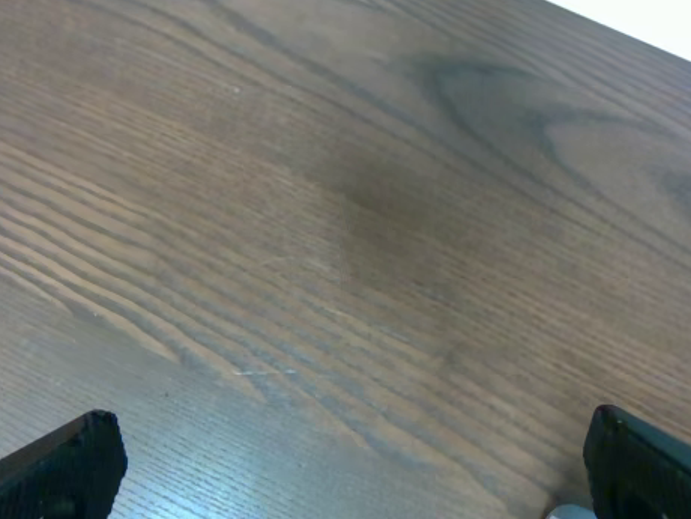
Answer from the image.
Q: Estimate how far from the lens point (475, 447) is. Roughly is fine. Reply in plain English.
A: Somewhere near 302 mm.
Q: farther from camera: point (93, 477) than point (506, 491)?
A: Nope
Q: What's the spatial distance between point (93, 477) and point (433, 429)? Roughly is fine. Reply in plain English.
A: Estimated: 248 mm.
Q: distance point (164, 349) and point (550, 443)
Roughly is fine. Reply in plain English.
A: Somewhere around 249 mm.
